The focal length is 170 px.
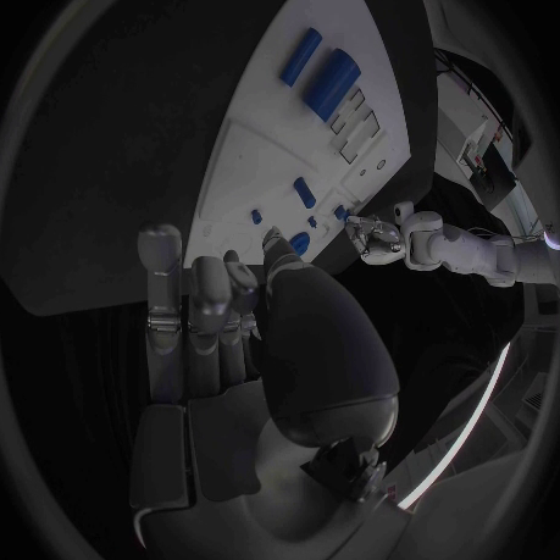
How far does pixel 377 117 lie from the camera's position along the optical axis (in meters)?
0.178

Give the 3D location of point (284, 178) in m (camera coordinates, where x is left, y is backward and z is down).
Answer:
(-0.008, -0.206, -0.110)

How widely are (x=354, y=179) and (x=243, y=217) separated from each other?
0.225 metres

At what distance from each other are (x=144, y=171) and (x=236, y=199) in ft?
0.368

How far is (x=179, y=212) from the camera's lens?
0.597 ft

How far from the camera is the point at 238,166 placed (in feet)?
0.525

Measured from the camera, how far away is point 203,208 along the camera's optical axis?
6.97 inches

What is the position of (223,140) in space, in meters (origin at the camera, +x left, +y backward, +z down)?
(0.052, -0.130, -0.107)

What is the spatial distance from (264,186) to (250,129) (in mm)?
68

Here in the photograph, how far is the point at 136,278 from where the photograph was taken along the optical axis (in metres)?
0.211

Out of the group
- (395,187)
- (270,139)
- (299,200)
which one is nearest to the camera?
(270,139)

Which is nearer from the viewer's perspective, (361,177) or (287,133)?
(287,133)

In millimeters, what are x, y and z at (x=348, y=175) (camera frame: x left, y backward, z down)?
(-128, -267, -155)

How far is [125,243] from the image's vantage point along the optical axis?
0.158m

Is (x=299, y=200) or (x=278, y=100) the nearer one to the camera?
(x=278, y=100)

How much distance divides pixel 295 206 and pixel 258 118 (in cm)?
14.3

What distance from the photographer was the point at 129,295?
0.227m

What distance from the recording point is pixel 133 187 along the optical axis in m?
0.122

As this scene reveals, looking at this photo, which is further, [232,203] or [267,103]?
[232,203]

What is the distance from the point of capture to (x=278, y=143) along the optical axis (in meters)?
0.171

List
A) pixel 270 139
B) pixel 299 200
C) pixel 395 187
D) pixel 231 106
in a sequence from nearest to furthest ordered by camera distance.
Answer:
pixel 231 106, pixel 270 139, pixel 299 200, pixel 395 187

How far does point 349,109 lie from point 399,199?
46.2cm

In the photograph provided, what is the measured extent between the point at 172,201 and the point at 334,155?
236 mm
